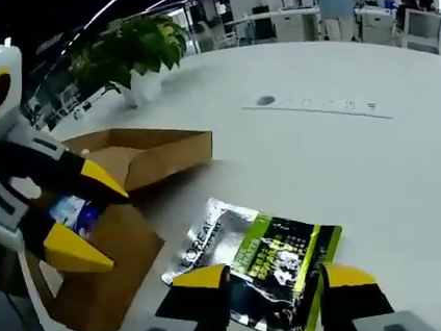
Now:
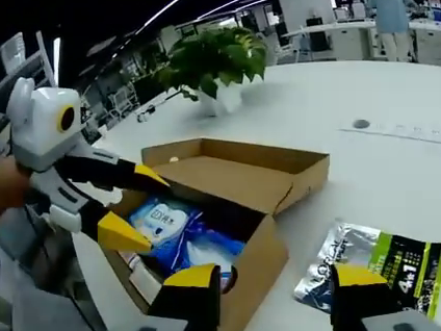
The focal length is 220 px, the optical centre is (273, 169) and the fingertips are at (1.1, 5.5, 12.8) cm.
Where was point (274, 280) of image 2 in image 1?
[148, 265]
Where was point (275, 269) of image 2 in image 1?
[148, 254]
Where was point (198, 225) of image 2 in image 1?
[87, 211]
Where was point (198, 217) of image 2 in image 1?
[89, 203]
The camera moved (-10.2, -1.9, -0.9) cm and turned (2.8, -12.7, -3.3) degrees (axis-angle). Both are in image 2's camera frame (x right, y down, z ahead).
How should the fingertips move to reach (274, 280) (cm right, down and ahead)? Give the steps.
In image 1: (148, 265)
Lens distortion: too large to triangulate
Depth ≈ 23.3 cm
Right of the camera ≈ 0.1 cm
Down from the camera ≈ 12.9 cm
From the fingertips = (right, down, depth) − fingertips = (0.1, 12.9, 23.3) − (1.1, 5.5, 12.8) = (-1.0, 7.4, 10.5) cm
Between the fingers? no
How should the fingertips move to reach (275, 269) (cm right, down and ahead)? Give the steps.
In image 1: (148, 254)
Lens distortion: too large to triangulate
Depth ≈ 22.9 cm
Right of the camera ≈ 0.2 cm
Down from the camera ≈ 11.2 cm
From the fingertips = (right, down, depth) − fingertips = (0.2, 11.2, 22.9) − (1.1, 5.5, 12.8) = (-0.9, 5.7, 10.1) cm
Between the fingers? no
